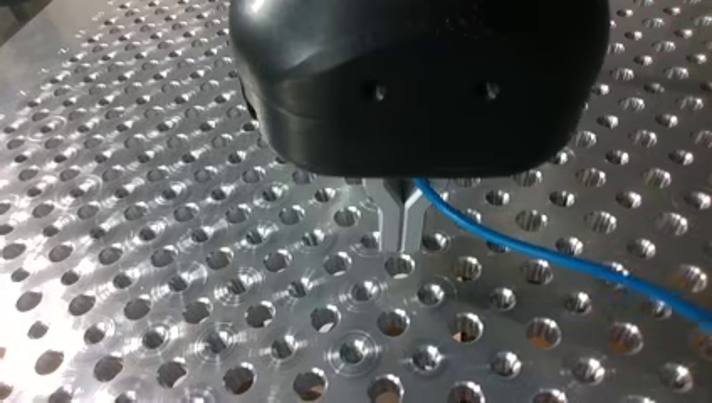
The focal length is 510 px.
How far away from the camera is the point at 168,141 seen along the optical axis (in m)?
0.22

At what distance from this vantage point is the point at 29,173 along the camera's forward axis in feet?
0.71

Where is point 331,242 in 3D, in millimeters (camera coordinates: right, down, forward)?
(-10, 8, 169)

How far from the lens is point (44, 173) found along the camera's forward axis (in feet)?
0.70

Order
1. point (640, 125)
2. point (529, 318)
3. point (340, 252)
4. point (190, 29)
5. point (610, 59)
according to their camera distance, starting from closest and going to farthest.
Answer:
1. point (529, 318)
2. point (340, 252)
3. point (640, 125)
4. point (610, 59)
5. point (190, 29)

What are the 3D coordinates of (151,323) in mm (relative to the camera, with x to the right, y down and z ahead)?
(-65, 33, 157)

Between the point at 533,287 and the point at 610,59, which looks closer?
the point at 533,287

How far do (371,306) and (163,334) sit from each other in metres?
0.06

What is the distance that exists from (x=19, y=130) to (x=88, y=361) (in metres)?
0.14

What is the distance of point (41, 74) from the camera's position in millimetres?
273

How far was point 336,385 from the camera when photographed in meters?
0.14

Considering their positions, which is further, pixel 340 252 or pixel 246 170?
pixel 246 170

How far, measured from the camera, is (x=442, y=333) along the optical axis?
0.14 meters

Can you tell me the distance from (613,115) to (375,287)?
0.11 metres

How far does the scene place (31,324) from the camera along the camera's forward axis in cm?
16.3

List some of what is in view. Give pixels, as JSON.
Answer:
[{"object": "cable", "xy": [554, 257]}]

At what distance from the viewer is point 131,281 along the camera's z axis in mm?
170

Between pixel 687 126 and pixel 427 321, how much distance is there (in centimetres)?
12.2
